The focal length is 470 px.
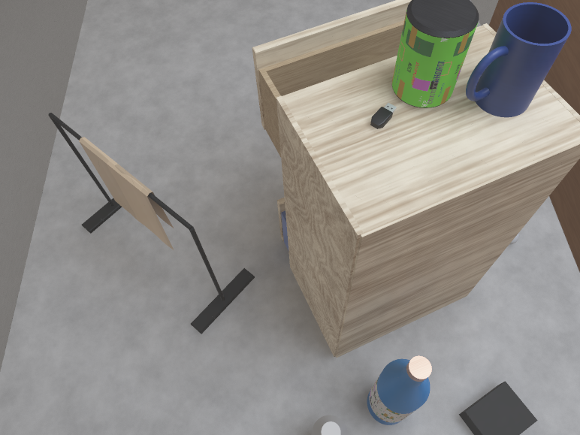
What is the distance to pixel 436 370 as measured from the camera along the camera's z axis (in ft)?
3.00

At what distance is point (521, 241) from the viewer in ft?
3.43

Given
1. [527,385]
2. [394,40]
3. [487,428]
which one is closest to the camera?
[394,40]

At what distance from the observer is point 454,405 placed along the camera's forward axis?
883 millimetres

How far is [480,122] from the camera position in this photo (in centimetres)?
55.5

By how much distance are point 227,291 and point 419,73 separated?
632 mm

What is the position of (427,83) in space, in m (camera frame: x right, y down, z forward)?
(0.154, -0.150, 0.530)

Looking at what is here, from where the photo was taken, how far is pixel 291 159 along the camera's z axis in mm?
636

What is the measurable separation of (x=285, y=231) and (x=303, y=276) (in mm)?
122

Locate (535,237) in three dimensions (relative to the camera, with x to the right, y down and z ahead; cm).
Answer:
(54.3, 4.3, 104.9)

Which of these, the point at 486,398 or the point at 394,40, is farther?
the point at 486,398

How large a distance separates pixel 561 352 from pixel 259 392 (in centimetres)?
59.1

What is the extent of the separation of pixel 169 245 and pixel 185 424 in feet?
1.09

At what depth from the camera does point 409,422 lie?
871 mm

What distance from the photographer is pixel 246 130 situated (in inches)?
48.31

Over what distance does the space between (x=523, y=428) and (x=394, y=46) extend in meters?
0.68

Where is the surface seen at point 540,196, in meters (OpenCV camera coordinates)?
(0.335, -0.028, 0.634)

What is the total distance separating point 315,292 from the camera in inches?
33.40

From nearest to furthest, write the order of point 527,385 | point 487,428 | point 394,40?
point 394,40 → point 487,428 → point 527,385

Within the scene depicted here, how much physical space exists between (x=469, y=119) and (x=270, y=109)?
28.0 centimetres

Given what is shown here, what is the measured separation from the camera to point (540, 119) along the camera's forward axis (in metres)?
0.55

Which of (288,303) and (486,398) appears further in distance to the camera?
(288,303)
